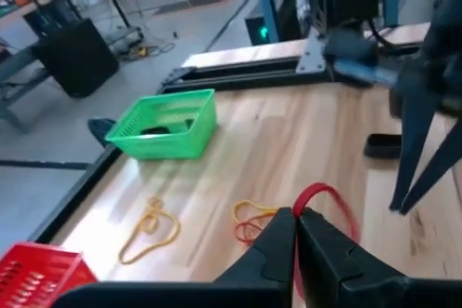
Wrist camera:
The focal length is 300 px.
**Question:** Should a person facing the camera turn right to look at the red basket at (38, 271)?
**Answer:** yes

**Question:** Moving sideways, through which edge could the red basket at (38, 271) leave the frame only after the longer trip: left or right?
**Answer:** right

